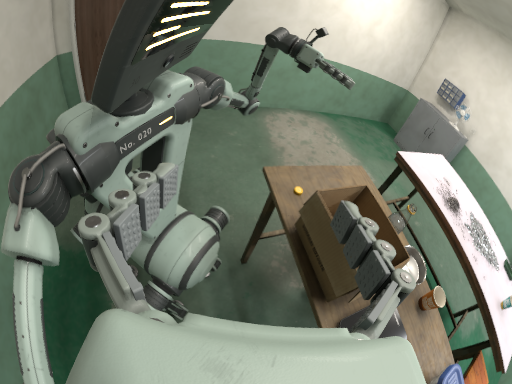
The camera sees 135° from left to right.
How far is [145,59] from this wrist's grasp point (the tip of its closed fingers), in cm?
19.7

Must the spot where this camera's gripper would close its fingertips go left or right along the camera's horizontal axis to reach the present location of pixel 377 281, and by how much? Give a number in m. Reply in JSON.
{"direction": "right", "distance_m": 0.058}

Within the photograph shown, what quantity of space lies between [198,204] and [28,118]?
1640 mm

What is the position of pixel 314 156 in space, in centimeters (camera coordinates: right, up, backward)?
(60.5, 36.7, -217.1)

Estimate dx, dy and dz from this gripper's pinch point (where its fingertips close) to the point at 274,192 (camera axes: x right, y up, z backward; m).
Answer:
(0.057, 0.002, -0.549)

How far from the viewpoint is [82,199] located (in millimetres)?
1265

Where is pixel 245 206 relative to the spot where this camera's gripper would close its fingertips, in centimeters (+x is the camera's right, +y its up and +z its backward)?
(-7.9, -10.3, -143.1)

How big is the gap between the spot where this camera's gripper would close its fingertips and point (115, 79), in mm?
181

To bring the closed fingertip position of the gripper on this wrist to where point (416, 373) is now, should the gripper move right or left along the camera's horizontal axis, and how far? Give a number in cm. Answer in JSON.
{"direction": "right", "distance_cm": 3.7}

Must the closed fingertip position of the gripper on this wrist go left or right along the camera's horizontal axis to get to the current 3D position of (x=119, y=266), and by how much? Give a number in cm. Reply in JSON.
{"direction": "left", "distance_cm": 4.8}

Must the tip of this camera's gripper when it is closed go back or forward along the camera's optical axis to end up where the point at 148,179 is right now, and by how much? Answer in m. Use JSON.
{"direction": "back", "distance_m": 0.038}

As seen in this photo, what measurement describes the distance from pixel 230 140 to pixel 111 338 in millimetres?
2077

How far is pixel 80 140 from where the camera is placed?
224 millimetres

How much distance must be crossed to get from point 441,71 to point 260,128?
10.558ft

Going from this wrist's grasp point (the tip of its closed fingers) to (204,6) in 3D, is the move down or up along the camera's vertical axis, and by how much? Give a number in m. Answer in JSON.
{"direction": "up", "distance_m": 0.238}

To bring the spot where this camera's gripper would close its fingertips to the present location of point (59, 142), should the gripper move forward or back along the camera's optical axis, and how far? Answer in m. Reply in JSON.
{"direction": "forward", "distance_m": 0.072}

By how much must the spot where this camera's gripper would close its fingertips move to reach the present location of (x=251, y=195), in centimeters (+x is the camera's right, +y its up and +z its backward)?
(-3.7, -2.4, -150.8)

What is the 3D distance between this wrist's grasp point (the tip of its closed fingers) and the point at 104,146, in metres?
0.27

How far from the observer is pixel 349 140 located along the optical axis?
2603mm

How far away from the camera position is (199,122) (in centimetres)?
211.6
